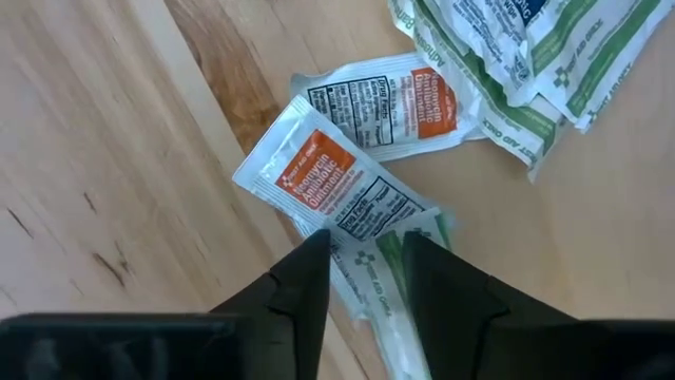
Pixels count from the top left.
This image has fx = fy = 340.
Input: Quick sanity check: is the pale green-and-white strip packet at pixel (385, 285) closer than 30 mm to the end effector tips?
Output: Yes
